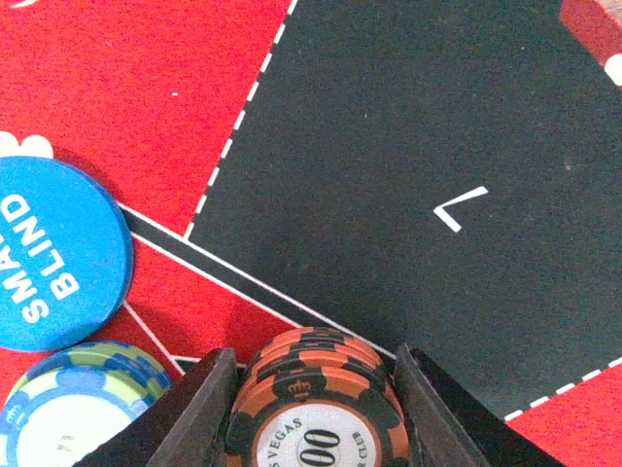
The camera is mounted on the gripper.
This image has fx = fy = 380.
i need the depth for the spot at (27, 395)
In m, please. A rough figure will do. 0.08m
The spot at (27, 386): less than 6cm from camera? no
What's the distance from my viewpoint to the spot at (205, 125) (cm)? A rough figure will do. 9cm
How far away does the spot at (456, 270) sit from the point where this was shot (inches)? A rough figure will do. 4in
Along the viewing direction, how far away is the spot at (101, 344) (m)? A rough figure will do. 0.09m
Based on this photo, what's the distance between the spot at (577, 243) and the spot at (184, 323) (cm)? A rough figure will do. 10cm
